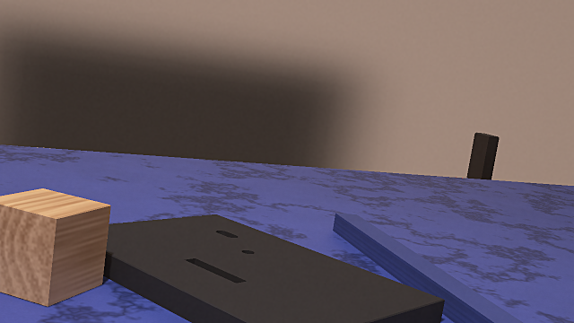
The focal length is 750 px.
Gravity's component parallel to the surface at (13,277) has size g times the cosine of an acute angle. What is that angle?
Approximately 0 deg.

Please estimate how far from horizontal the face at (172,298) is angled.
Approximately 90 deg.

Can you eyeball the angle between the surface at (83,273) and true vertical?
Approximately 0 deg.

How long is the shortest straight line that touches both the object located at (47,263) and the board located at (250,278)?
Approximately 0.8 cm.

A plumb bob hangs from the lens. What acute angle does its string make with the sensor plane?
Approximately 8 deg.

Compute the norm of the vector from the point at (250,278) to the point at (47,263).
Approximately 9.1 cm.

